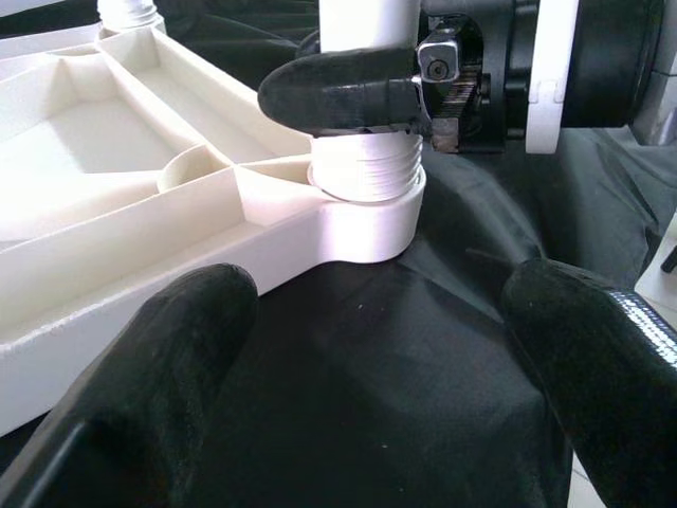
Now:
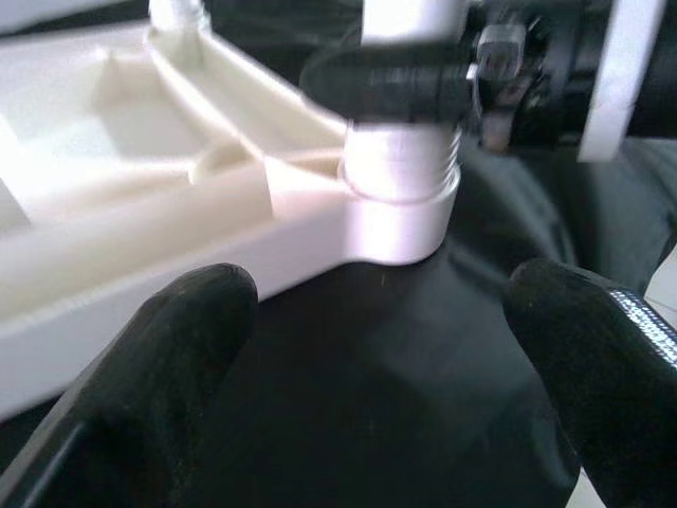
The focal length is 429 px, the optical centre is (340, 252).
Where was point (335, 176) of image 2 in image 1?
[306, 181]
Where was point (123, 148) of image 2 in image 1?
[84, 158]
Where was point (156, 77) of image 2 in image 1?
[112, 82]
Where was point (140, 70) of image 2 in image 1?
[93, 76]
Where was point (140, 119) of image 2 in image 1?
[98, 126]
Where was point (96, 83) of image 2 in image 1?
[48, 90]
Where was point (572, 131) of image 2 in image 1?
moved
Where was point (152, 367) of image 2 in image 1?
on the gripper
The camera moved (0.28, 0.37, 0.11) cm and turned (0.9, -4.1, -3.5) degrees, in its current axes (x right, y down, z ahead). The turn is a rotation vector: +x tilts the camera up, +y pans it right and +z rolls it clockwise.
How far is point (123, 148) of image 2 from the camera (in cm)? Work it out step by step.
Match in image 1: (84, 158)
Lens distortion: small
Corrected for the turn = (84, 158) rotated by (-0.9, 4.1, 3.5) degrees = (130, 155)
Disparity in x = 130 - 123 = 7 px, too small to triangulate
Depth ~ 25.1 cm
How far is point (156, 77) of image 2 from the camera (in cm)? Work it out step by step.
Match in image 1: (112, 82)
Lens distortion: small
Corrected for the turn = (112, 82) rotated by (-0.9, 4.1, 3.5) degrees = (161, 83)
Disparity in y = 83 - 77 = 6 px, too small to triangulate
Depth ~ 30.4 cm
